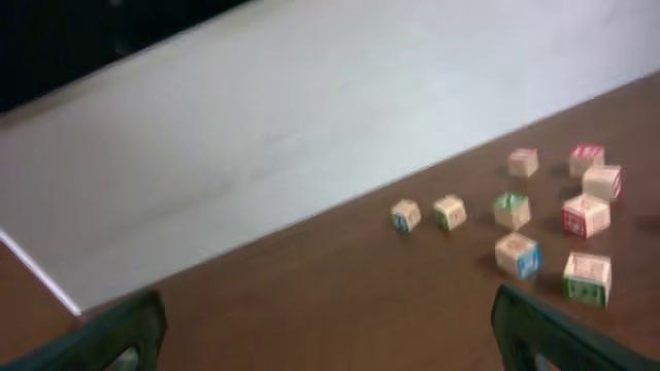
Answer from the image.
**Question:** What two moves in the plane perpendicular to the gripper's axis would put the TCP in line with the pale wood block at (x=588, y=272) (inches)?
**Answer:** right 8.9 in and down 4.9 in

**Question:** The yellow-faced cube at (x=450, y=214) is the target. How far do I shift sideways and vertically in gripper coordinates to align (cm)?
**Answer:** right 16.2 cm and down 16.4 cm

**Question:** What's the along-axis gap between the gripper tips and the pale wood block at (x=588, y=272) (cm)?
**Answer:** about 15.8 cm

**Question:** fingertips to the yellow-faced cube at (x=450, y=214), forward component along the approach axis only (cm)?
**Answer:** about 32.3 cm

